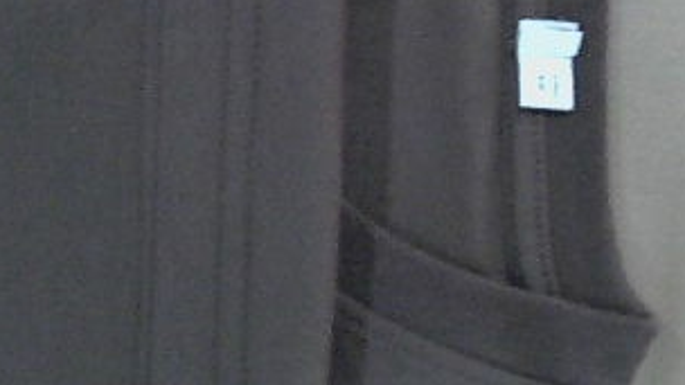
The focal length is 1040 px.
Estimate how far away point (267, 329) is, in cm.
21.4
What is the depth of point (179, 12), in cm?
21.8
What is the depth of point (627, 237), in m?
0.225
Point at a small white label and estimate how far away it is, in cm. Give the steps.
Pixel: (546, 48)
Edges: (544, 108), (551, 20)
Apparent size = sqrt((551 - 544)^2 + (108 - 20)^2) = 88 px
True size ≈ 1.9 cm
Distance = focal length * true size / apparent size = 1040 * 1.9 / 88 = 22.5 cm
